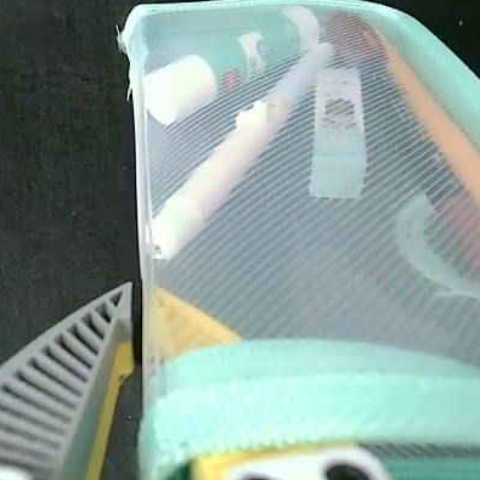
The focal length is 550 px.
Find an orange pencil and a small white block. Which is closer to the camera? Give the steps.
Orange pencil: at (467, 171), depth ≈ 20.0 cm
Small white block: at (336, 129), depth ≈ 23.0 cm
Depths: 20.0 < 23.0
Answer: orange pencil
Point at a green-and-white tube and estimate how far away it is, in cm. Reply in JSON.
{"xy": [242, 56], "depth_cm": 24.3}
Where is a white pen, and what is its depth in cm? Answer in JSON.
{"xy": [218, 171], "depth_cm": 22.1}
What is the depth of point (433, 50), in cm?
22.4
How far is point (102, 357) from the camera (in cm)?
10.6
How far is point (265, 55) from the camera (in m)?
0.243
